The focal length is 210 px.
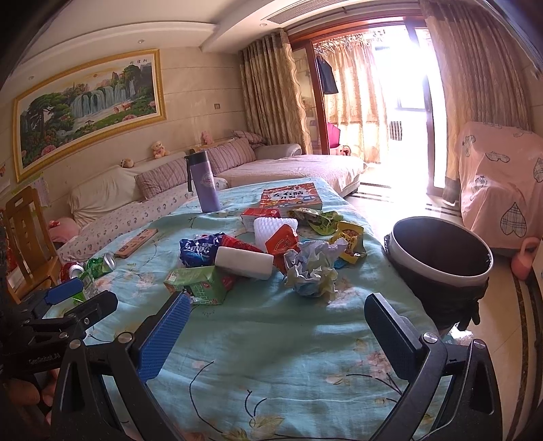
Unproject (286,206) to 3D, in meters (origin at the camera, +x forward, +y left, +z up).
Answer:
(0.507, -0.026, 0.065)

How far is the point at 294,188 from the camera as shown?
0.620 m

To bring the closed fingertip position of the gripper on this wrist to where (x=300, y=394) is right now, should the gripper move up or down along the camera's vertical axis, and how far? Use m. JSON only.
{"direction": "down", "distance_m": 0.113}

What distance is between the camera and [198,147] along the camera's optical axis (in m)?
2.442

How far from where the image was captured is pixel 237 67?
97.21 inches

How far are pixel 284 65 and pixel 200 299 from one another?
281.6 cm

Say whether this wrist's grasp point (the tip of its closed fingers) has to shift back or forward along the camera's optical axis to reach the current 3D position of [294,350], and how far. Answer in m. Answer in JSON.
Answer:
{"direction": "forward", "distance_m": 0.068}

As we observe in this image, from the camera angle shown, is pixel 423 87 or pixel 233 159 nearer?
pixel 423 87

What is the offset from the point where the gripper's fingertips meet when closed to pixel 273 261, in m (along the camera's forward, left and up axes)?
(0.157, 0.005, -0.002)

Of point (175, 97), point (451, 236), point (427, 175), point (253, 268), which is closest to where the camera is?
point (253, 268)

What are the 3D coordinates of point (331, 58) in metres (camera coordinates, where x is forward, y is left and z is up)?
(2.672, -1.002, 3.130)

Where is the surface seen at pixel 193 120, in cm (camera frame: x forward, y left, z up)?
(231.8, 109.1, 148.9)

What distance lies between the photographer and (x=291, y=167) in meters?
1.739

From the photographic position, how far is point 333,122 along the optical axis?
11.252 ft

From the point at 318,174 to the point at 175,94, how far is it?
215.3 centimetres

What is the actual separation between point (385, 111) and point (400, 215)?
229.1cm

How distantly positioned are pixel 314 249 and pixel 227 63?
340.9 centimetres

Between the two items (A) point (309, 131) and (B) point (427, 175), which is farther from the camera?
(A) point (309, 131)

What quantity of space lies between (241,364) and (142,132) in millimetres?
2631

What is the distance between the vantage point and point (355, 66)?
253.6 cm

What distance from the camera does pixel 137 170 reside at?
1839mm

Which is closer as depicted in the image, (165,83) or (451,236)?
(451,236)

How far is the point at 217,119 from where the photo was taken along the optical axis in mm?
2571

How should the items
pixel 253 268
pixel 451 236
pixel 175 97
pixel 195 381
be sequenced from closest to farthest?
pixel 195 381, pixel 253 268, pixel 451 236, pixel 175 97

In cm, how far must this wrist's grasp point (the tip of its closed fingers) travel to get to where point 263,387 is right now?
11.7

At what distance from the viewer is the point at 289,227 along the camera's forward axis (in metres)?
0.341

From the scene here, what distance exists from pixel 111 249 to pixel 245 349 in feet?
1.905
